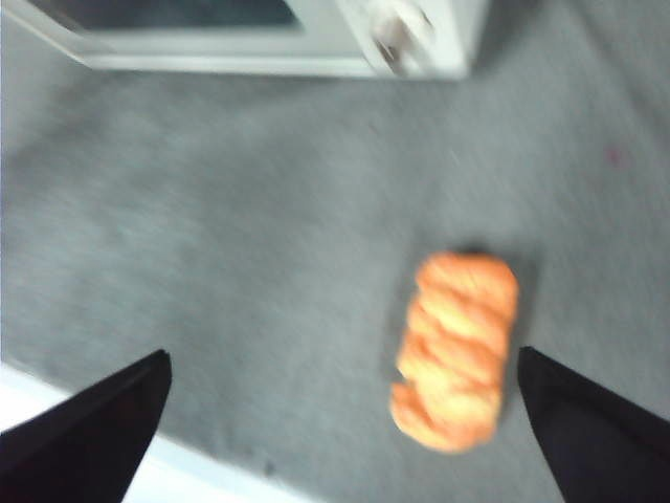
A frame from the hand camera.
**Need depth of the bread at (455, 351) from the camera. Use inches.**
10.2 inches

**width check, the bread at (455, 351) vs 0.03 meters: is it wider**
yes

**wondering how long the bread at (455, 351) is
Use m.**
0.111 meters

